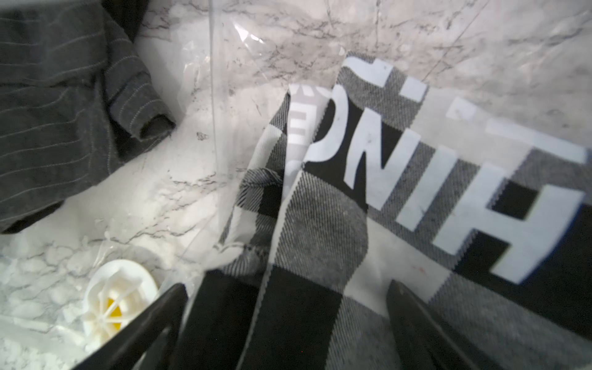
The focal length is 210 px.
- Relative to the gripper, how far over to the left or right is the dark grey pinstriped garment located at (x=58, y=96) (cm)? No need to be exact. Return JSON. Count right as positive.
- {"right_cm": -14}
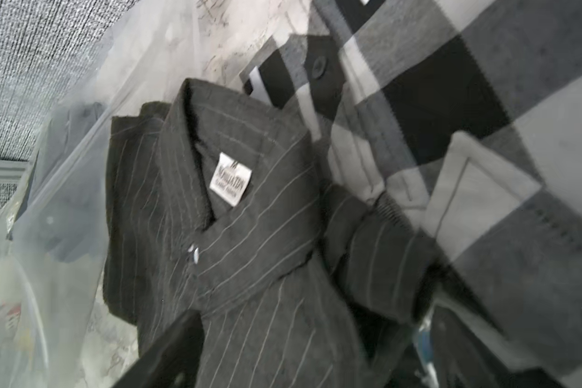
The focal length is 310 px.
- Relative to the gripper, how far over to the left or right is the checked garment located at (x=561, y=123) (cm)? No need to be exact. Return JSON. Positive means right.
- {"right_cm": 7}
